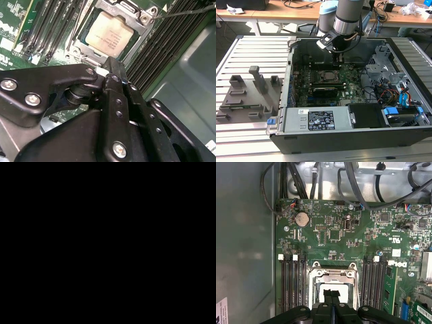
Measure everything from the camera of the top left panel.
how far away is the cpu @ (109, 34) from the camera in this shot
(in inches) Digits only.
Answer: 7.3
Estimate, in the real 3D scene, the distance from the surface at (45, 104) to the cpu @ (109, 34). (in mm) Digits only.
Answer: 133
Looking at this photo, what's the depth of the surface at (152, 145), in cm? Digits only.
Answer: 7.6
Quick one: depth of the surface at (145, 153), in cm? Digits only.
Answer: 7.7
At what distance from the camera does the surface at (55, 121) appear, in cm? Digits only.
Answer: 24.3
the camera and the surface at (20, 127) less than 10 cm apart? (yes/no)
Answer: Yes.
